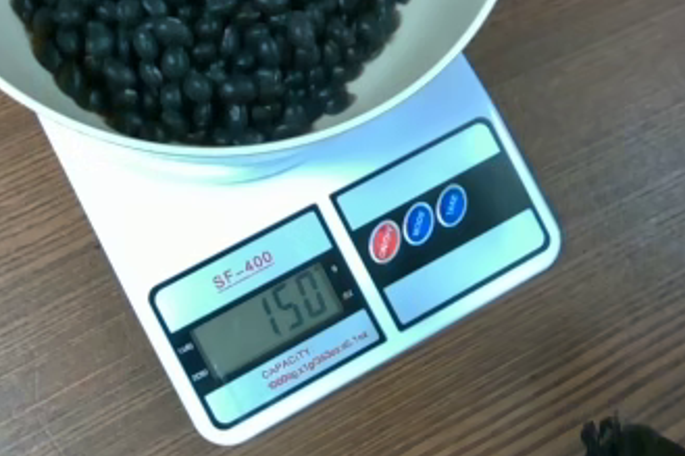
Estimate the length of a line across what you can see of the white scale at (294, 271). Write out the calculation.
Physical size ≈ 15.2 cm
Opposite edges: (125, 291), (494, 107)
Size in pixels = √((494 − 125)² + (291 − 107)²) = 412 px
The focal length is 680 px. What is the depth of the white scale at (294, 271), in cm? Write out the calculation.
Depth = focal length × physical size ÷ size in pixels = 680 × 15.2 ÷ 412 = 25.1 cm
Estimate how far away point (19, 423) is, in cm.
24.5
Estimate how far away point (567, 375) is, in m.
0.262
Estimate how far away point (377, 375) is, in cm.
25.7
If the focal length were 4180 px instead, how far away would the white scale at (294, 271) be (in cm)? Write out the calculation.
Depth = focal length × physical size ÷ size in pixels = 4180 × 15.2 ÷ 412 = 154.2 cm
